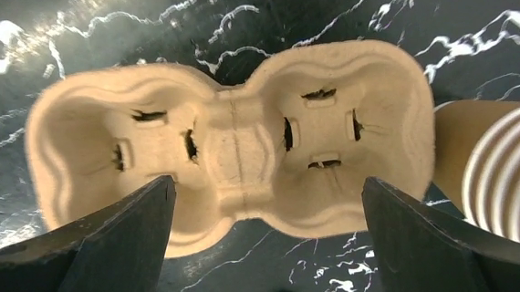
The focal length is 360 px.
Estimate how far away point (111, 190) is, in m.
0.22
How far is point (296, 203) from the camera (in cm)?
20.5
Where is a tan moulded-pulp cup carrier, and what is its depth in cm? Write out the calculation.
Position in the image: (281, 149)
Endpoints: (32, 175), (433, 129)
Span in the image = sqrt((433 - 32)^2 + (175 - 129)^2) = 404 px
Actual span: about 21.4 cm
Depth = focal length * actual span / span in the image = 360 * 21.4 / 404 = 19.1 cm
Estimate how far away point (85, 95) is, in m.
0.18
